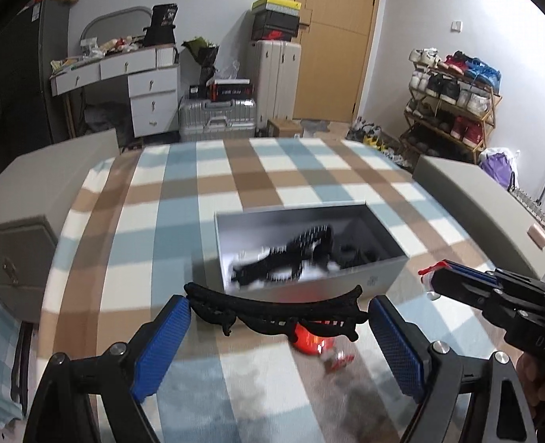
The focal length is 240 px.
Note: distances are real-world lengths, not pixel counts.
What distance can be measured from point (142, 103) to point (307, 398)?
5.712 feet

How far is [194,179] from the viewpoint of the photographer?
407 millimetres

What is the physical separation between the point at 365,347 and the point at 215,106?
1413mm

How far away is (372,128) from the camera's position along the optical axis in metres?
1.927

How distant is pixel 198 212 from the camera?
13.27 inches

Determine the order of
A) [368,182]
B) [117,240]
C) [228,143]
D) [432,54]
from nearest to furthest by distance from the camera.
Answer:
[117,240], [368,182], [228,143], [432,54]

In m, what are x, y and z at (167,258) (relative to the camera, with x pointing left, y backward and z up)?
(0.125, -0.267, -0.043)

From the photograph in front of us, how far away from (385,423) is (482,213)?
439 mm

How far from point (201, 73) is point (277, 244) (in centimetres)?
186.2

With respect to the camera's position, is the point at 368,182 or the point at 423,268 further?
the point at 368,182

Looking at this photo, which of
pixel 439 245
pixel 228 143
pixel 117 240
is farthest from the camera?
pixel 228 143

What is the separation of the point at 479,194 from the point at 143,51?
1756 mm

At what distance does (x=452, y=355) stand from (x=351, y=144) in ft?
2.096

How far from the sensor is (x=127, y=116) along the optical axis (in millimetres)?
1480

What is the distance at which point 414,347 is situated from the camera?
6.6 cm

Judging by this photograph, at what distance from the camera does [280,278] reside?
254 millimetres

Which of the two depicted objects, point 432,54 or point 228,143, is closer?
point 228,143

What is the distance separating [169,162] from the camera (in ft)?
1.476

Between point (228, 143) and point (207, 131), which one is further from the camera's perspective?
point (207, 131)

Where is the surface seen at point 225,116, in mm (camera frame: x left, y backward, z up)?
(282, -1340, 632)

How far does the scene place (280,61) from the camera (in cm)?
136.2

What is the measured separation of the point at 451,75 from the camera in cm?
100.3

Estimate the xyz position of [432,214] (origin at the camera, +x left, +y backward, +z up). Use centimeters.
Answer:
(-31.0, -40.0, 1.8)
